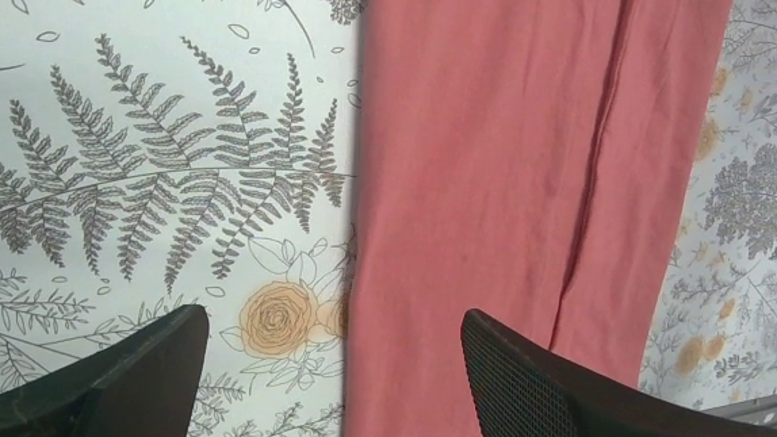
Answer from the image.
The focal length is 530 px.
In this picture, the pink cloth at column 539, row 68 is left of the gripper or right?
Right.
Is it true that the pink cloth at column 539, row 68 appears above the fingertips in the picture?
Yes.
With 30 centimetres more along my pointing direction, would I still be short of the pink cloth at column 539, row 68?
No.
